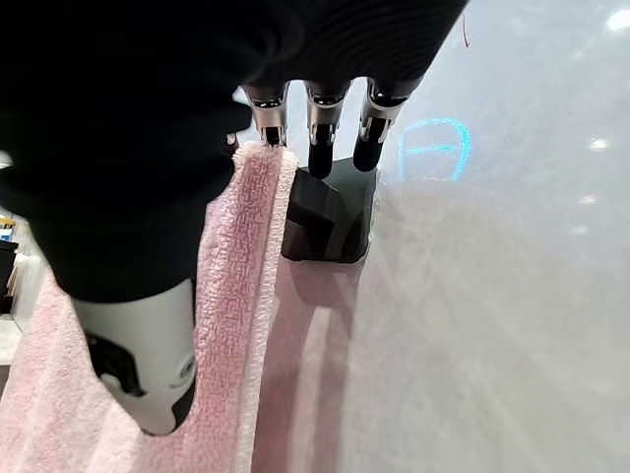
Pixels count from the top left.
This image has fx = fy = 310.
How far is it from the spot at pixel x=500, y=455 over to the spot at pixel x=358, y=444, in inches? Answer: 3.3 in
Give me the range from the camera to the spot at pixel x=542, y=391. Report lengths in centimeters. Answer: 15.8 cm
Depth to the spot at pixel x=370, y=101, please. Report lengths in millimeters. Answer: 136 mm
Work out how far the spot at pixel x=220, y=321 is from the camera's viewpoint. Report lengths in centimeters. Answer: 13.7 cm
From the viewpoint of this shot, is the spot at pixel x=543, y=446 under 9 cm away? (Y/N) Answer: N
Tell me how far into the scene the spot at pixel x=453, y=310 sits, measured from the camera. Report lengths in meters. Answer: 0.197 m
